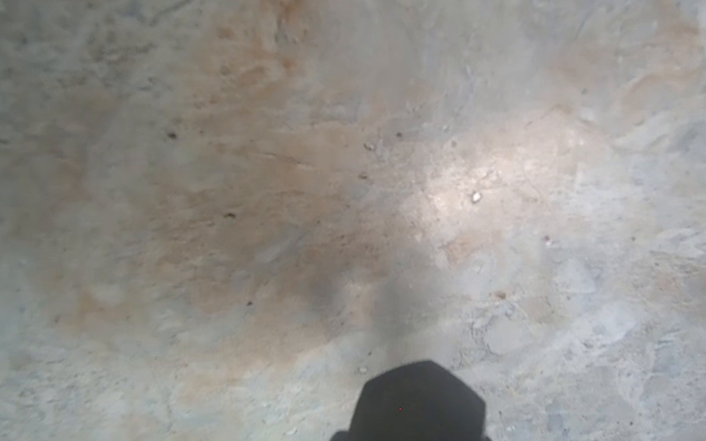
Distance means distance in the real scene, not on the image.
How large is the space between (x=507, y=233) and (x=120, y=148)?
81 millimetres

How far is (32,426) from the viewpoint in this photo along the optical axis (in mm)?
121

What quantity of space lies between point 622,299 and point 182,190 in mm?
110

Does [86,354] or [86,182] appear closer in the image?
[86,182]

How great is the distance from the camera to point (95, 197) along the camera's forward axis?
9.2 cm

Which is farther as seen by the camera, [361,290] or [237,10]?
[361,290]

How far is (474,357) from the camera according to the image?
119 mm

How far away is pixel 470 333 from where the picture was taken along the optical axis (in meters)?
0.115

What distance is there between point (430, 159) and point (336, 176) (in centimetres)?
2.0

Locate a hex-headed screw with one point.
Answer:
(418, 414)

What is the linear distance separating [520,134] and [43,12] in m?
0.086

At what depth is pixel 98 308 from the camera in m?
0.105

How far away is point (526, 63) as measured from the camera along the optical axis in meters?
0.082

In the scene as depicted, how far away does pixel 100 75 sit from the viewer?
0.266ft

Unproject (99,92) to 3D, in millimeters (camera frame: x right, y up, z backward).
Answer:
(-43, 21, -83)

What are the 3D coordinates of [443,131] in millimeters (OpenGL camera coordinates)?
(19, 17, -89)

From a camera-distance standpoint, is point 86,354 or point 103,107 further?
point 86,354

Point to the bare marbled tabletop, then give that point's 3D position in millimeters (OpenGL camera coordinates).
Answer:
(478, 45), at (24, 31, -80)

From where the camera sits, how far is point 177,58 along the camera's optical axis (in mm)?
80
